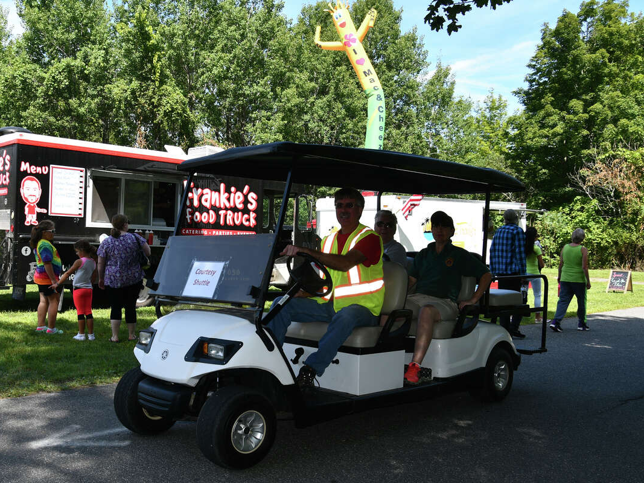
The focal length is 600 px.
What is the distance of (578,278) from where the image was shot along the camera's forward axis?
10.4 metres

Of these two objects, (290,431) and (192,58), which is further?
(192,58)

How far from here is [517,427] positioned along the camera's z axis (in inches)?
193

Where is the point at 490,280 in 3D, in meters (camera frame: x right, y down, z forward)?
(1.55, 0.36, 5.55)

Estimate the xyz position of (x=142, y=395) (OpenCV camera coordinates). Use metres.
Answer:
(-1.17, 1.00, 3.85)

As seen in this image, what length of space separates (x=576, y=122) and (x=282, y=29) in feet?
55.8

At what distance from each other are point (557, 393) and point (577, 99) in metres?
32.7

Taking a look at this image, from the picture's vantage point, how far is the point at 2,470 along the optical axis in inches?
142

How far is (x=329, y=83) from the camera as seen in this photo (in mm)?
32740

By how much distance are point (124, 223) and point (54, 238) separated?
11.2 feet

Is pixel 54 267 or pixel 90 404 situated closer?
pixel 90 404

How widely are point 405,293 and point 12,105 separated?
27872 mm

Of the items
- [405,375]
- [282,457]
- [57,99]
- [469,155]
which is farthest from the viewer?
[469,155]

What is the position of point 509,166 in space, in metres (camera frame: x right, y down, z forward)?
(11.93, -4.76, 38.51)

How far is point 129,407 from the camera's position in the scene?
13.5 feet

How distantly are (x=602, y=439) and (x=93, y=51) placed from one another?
2791cm

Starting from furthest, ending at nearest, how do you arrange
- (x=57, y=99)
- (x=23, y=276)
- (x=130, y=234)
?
(x=57, y=99) → (x=23, y=276) → (x=130, y=234)

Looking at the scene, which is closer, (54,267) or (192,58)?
(54,267)

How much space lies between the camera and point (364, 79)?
21093 millimetres

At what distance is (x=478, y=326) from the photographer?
554 centimetres

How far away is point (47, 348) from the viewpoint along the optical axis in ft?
23.3

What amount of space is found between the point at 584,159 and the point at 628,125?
3.01 metres

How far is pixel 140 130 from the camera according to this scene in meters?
28.4
